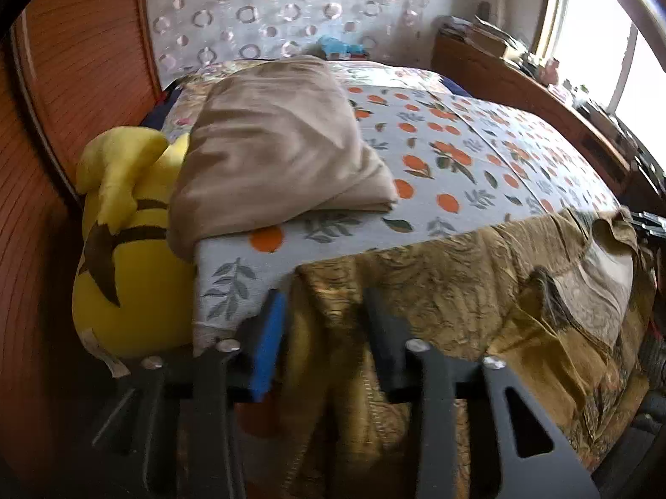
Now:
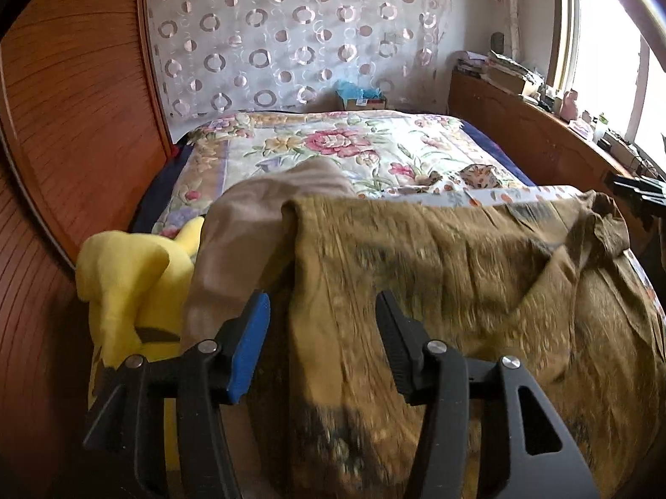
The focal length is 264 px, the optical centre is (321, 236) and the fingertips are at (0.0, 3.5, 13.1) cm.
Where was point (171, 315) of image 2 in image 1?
[166, 189]
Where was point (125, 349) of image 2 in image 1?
[121, 210]
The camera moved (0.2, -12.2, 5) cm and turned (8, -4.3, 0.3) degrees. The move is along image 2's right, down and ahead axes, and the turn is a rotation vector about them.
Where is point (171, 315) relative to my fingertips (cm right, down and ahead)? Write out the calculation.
Same point in image 1: (166, 189)
Lens distortion: too large to triangulate
Depth ≈ 29.0 cm
Right of the camera ≈ -19.5 cm
Down from the camera ≈ 10.3 cm
Offset = (right, down, depth) − fingertips = (-19.5, 10.3, 29.0) − (0.0, 3.5, 13.1) = (-19.5, 6.8, 15.9) cm
If I closed now, would that point be between the fingertips? no
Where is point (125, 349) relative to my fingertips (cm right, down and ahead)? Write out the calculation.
Same point in image 1: (121, 210)
Lens distortion: too large to triangulate
Depth ≈ 21.2 cm
Right of the camera ≈ -21.9 cm
Down from the camera ≈ 12.7 cm
Offset = (right, down, depth) − fingertips = (-21.9, 12.7, 21.2) − (0.0, 3.5, 13.1) = (-21.9, 9.2, 8.1) cm
If I closed now, would that point be between the fingertips? no
